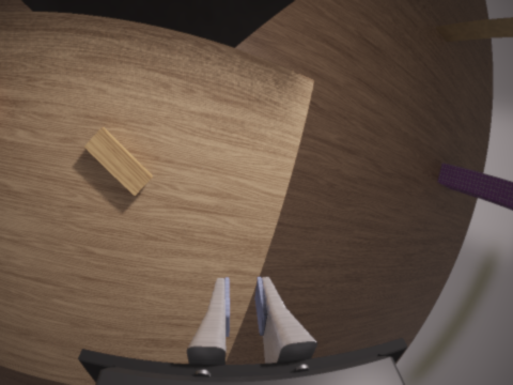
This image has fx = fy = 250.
1. How much farther forward along the approach axis is the block than the fingertips? Measure in cm. Leave out the unit.
24.1
2. The block is on the left or the right of the end effector?
left
3. To aim straight at the block, how far up or down in the gripper frame should the gripper travel? Measure in cm. Leave out the unit. Count up as positive.
0.6
4. Vertical offset of pixel 244,121 w.r.t. gripper axis, tool frame. Measure in cm. Leave out the unit. Positive means up.
5.1
5. Pixel 187,190 — left of the gripper or not?
Yes.
